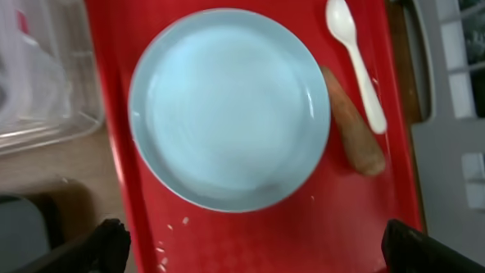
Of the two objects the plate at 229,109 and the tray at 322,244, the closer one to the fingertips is the plate.
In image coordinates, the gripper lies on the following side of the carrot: left.
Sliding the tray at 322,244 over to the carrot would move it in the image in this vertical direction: up.
